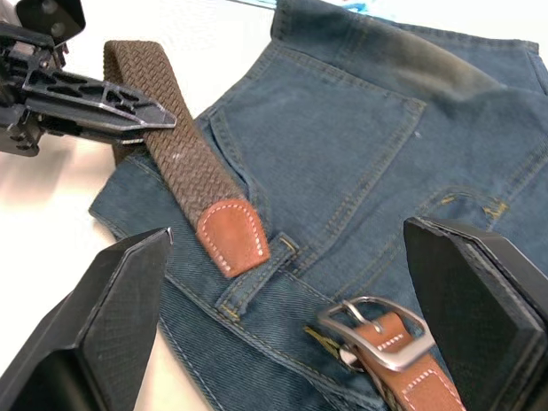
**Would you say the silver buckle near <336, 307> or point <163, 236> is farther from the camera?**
the silver buckle near <336, 307>

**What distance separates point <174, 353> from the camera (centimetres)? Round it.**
Depth: 16 centimetres.

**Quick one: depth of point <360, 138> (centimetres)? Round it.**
Depth: 23 centimetres.

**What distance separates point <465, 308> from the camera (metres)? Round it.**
Depth: 0.07 metres.

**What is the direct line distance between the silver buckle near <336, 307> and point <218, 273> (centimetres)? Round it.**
Looks like 6 centimetres.

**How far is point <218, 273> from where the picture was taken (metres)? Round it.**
It's 0.16 metres away.

